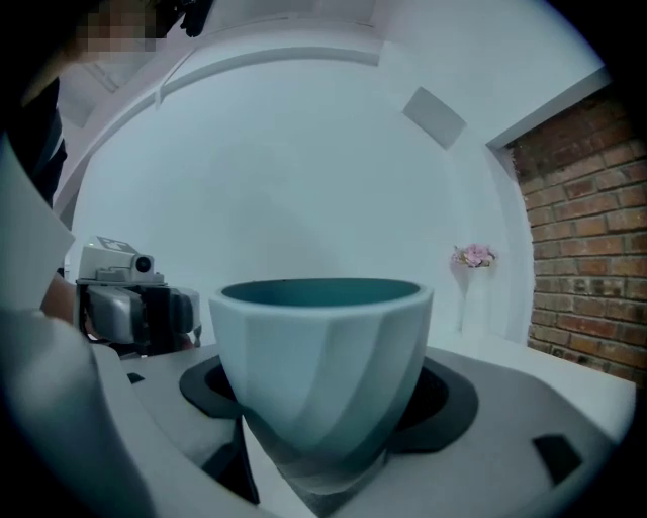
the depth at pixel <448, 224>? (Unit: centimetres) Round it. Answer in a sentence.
Seen from the camera, pixel <448, 224> lies at a depth of 42 centimetres.
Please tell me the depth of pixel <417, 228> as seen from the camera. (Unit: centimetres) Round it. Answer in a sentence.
The distance from the camera to pixel <417, 228> is 41 centimetres.
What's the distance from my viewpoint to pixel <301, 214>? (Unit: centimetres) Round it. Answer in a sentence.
The camera sees pixel <301, 214> at a depth of 38 centimetres.
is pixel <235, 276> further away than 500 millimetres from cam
Nope
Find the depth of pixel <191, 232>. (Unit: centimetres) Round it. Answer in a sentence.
Pixel <191, 232> sits 35 centimetres from the camera.
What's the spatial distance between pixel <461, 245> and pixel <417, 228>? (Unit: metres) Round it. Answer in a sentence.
The distance of pixel <461, 245> from pixel <417, 228> is about 0.20 metres.
